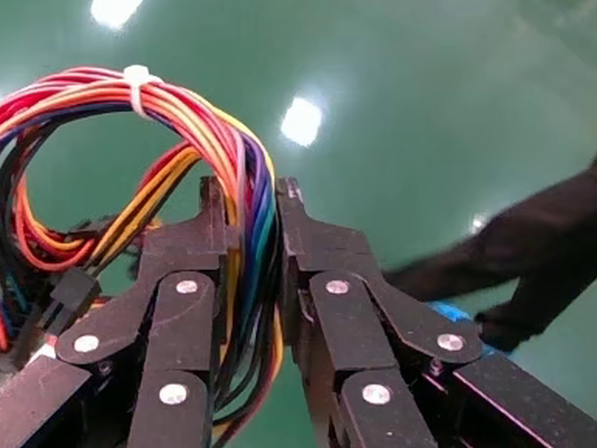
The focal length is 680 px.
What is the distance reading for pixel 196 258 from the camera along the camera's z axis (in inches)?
4.85

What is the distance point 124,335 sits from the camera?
0.101 meters

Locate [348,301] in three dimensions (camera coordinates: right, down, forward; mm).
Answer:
(8, 12, 112)

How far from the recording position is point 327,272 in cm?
12.1

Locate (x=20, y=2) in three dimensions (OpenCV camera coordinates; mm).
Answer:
(-810, -650, 1863)

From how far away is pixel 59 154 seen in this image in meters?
1.569

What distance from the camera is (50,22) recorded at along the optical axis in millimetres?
1879

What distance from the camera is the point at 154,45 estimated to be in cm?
203.5

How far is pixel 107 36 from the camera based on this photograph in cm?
196.8

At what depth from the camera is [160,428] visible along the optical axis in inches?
3.19

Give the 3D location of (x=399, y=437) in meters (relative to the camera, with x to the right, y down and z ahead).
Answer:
(0.012, 0.025, 0.083)

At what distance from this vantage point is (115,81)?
15.4 cm
